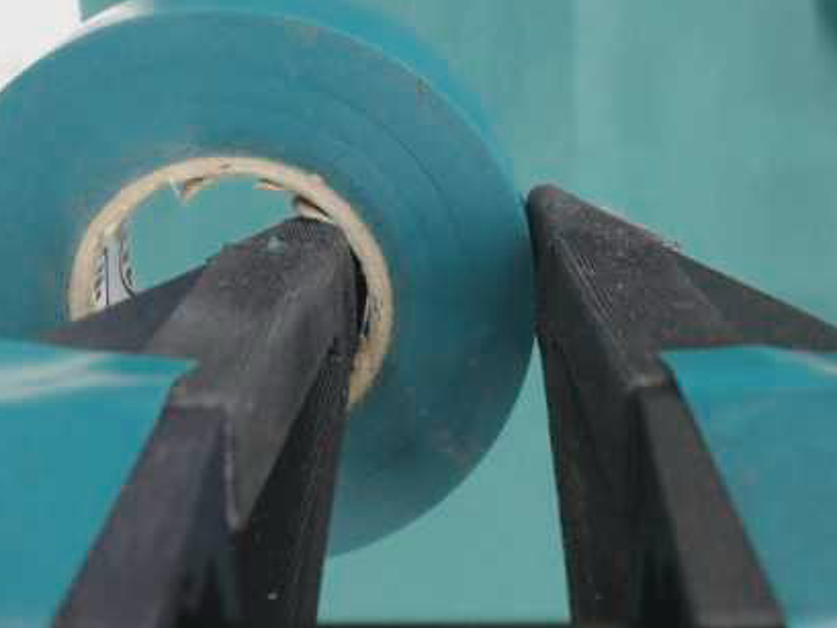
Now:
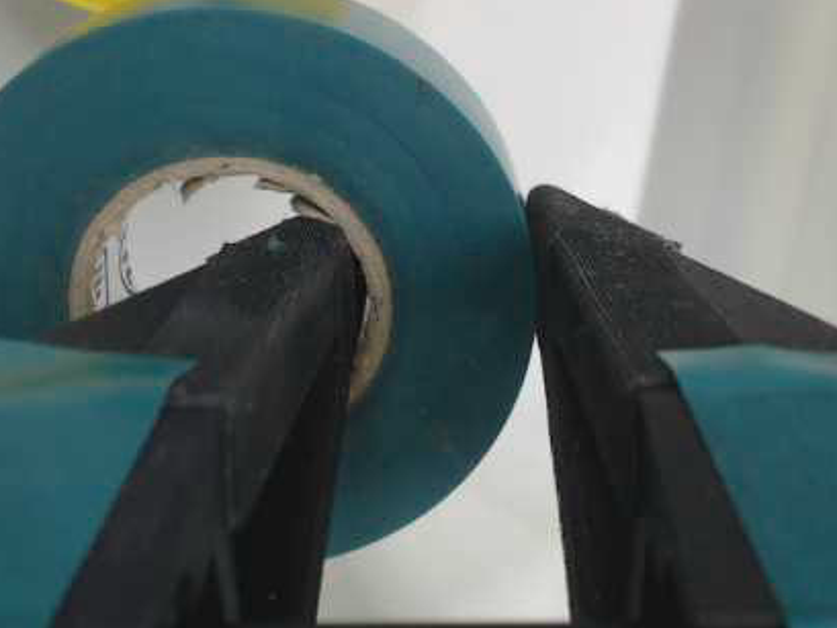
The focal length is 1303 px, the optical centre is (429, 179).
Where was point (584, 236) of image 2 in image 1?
on the gripper
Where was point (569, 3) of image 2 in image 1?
out of view
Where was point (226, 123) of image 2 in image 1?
moved
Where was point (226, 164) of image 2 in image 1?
moved
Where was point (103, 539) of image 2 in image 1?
on the gripper
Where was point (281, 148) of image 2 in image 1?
moved
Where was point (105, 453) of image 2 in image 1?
on the gripper
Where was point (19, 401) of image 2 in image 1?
on the gripper
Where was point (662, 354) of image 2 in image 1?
on the gripper
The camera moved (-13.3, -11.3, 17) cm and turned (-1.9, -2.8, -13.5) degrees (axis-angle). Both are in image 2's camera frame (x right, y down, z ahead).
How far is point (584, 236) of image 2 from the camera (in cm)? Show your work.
Same point in image 1: it moves with the camera, so can't triangulate
Estimated depth ≈ 14.0 cm
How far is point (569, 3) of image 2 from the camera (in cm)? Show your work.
Same point in image 1: out of view, so can't triangulate
Estimated depth ≈ 21.1 cm
